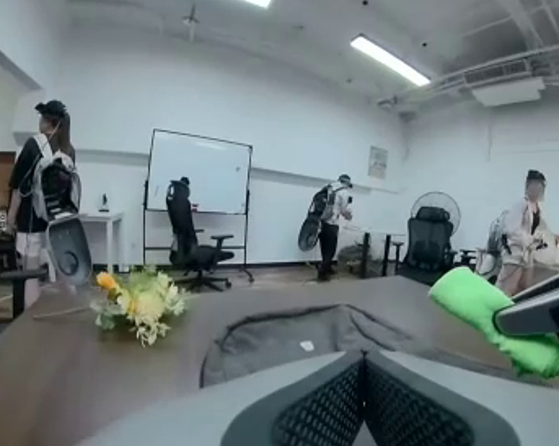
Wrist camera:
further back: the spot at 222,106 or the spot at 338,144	The spot at 338,144.
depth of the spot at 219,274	3.21 metres.
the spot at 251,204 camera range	3.56 metres.
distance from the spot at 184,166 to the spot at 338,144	2.29 metres.
